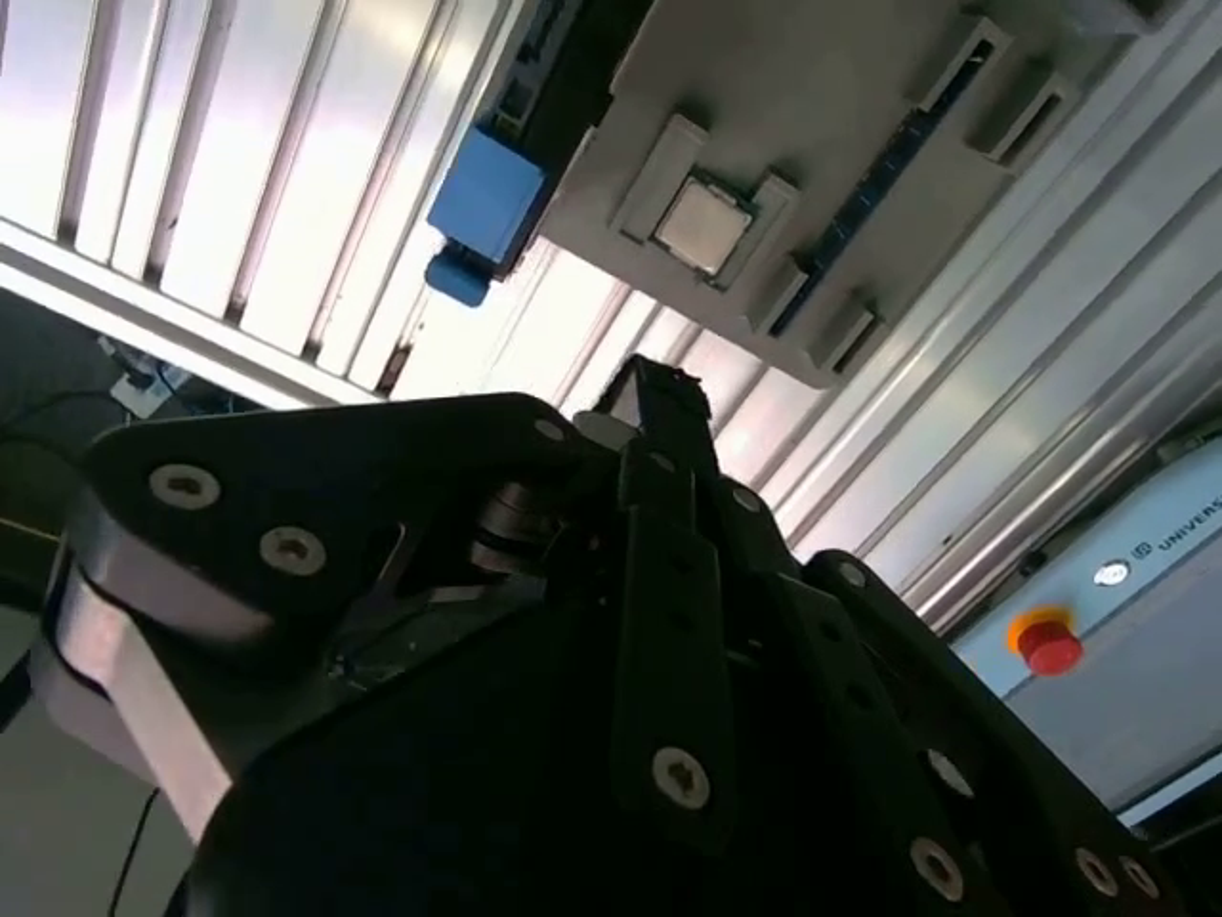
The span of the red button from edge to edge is 0.027m.
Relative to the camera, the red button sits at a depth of 0.396m.
